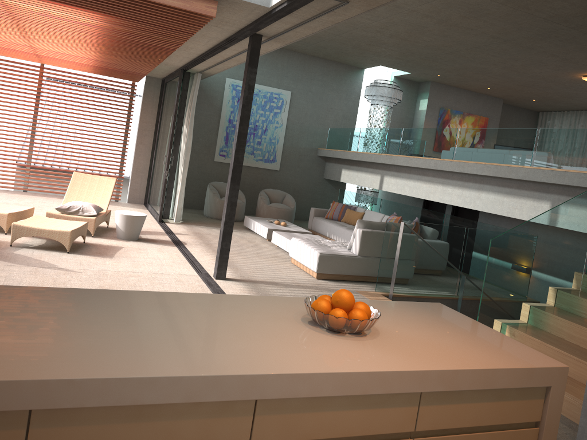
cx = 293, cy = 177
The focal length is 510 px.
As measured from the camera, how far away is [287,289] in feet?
20.0

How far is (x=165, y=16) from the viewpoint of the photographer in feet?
16.4

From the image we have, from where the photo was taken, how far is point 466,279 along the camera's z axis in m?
7.26

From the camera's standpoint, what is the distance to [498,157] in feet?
25.9

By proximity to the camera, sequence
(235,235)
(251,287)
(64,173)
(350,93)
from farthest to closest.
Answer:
(350,93), (64,173), (235,235), (251,287)

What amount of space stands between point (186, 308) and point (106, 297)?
1.02ft

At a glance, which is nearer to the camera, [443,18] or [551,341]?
[551,341]

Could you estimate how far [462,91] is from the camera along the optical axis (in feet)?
47.4

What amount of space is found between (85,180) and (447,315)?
7181 millimetres

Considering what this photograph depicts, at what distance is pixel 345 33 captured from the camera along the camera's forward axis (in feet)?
34.3

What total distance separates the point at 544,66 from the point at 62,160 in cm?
1232

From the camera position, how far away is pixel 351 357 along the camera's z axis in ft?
5.76

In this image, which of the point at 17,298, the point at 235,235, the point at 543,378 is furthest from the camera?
the point at 235,235

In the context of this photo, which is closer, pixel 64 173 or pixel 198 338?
pixel 198 338

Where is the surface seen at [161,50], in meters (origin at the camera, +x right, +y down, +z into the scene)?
(-1.81, -1.75, 6.94)

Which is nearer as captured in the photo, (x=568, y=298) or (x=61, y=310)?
(x=61, y=310)

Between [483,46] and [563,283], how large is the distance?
20.0 ft

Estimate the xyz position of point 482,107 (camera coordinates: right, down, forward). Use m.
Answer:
(5.53, -2.03, 14.79)

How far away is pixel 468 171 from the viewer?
818 cm

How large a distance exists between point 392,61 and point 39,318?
1159cm

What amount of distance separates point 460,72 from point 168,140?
7231 mm

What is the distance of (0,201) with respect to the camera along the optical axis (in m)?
9.28

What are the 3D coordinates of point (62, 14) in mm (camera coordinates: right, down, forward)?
(-2578, -1823, 5646)
